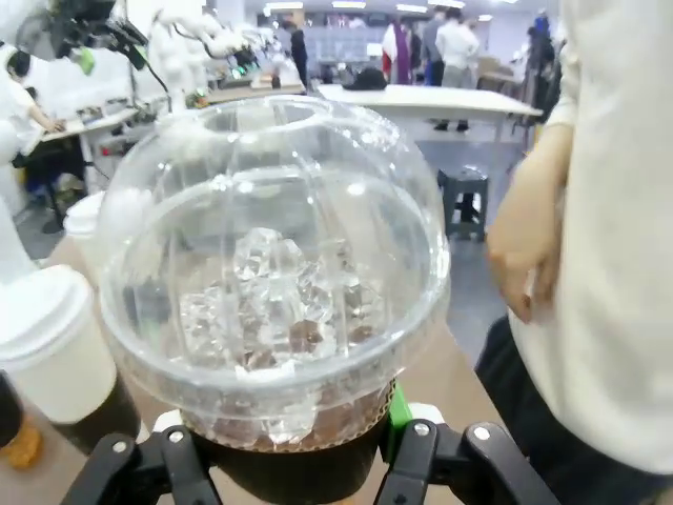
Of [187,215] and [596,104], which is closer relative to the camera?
[187,215]

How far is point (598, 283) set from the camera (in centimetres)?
28.3

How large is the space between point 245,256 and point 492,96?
250.1 centimetres

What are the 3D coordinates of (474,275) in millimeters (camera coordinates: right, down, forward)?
(748, 67, 1974)

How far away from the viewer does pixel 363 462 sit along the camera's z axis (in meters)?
0.106

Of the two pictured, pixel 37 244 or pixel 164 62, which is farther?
pixel 37 244

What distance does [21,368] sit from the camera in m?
0.155

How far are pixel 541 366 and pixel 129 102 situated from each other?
2701 mm

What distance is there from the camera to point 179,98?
2047mm

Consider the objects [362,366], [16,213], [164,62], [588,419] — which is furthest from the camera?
[16,213]

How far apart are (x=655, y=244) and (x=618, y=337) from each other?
0.089m

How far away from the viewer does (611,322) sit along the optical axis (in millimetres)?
269

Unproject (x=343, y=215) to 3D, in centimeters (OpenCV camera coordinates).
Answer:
(0.1, -1.1, 8.5)

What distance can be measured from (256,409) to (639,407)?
0.347 metres

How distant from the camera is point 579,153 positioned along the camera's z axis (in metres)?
0.296

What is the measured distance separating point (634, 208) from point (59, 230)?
3392mm

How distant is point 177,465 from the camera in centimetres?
7.9

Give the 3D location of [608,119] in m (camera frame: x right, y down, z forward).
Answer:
(0.231, -0.122, 0.249)

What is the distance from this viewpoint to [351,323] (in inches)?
3.10

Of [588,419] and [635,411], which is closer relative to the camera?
[635,411]

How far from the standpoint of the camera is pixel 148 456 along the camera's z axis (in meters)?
0.084

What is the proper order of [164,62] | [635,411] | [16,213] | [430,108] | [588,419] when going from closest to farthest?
[635,411] < [588,419] < [430,108] < [164,62] < [16,213]

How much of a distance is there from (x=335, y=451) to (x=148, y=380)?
0.168 feet
